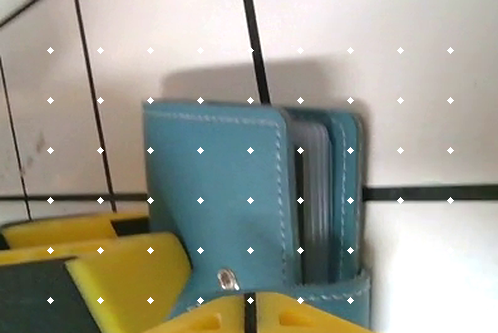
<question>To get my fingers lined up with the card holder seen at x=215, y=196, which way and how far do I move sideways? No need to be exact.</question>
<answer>Maybe 10 millimetres to the left.</answer>
